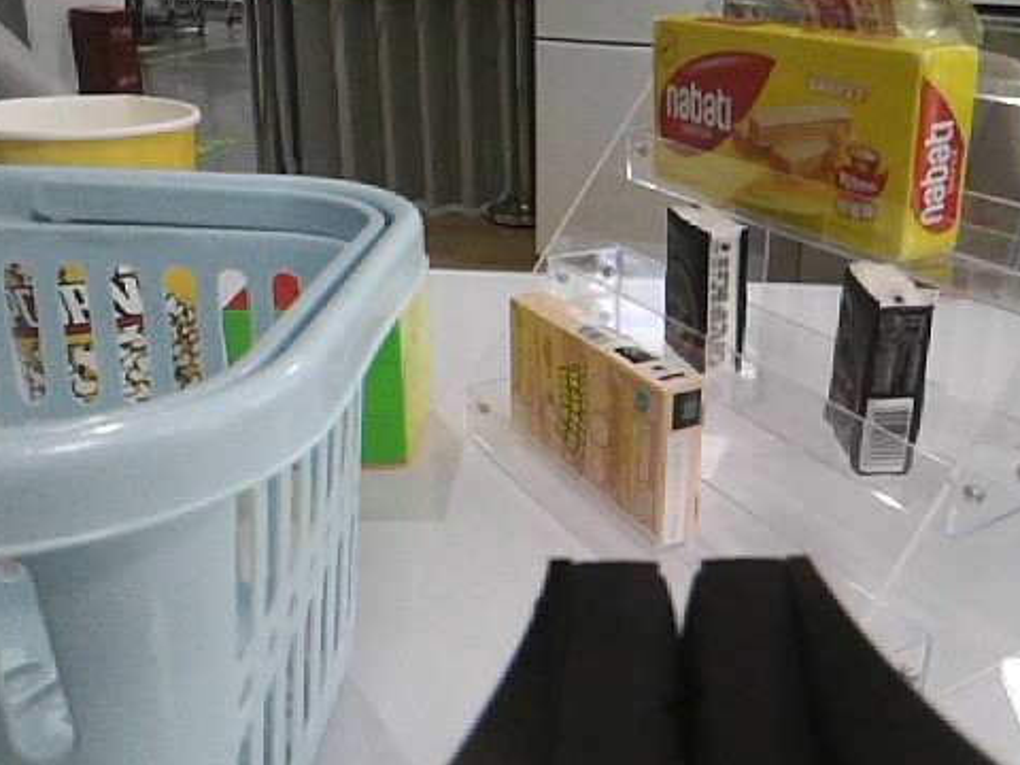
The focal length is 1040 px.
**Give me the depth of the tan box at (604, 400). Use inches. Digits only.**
20.4

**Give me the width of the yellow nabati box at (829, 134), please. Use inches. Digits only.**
3.7

